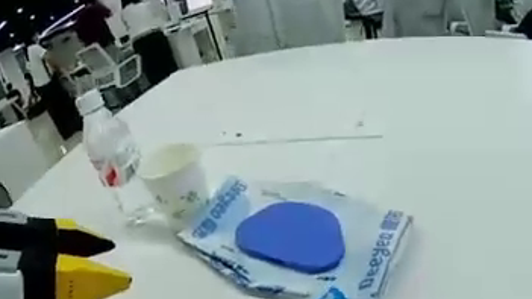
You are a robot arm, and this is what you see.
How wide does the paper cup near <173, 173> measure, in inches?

2.5 in

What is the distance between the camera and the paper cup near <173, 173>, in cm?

32.7 cm

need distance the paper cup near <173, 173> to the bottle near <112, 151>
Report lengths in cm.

9.4 cm

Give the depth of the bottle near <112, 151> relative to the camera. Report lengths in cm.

36.0 cm

